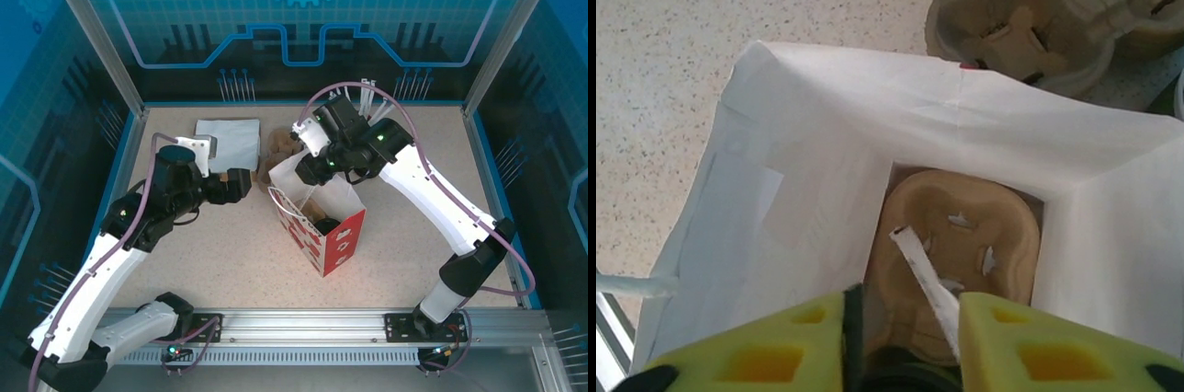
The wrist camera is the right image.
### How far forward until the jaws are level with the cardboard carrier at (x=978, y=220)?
22 cm

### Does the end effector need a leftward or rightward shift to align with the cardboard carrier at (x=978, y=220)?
Right

